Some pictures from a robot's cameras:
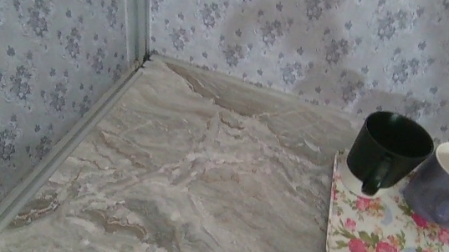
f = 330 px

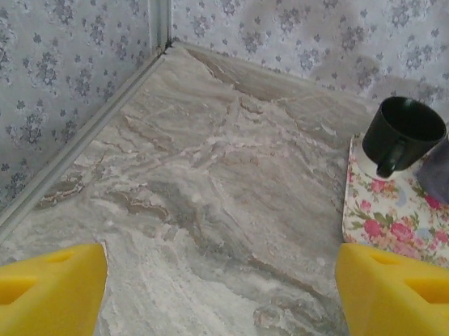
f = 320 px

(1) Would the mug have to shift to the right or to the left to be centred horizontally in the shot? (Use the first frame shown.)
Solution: Left
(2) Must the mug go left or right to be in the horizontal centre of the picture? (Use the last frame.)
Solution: Left
